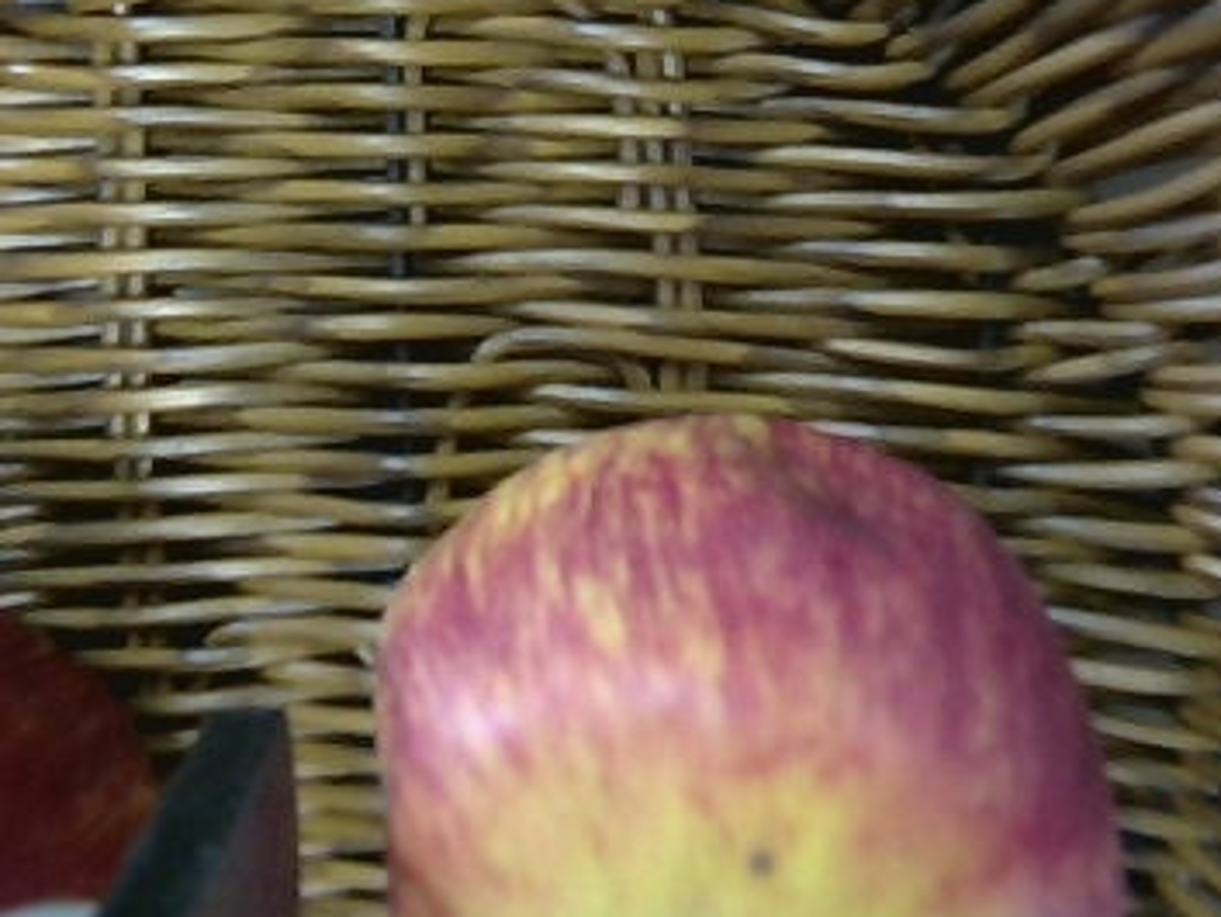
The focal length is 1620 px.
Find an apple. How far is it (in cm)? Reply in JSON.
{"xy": [741, 752], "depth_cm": 13.5}
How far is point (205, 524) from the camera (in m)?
0.201
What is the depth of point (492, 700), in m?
0.142
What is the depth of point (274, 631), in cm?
20.4
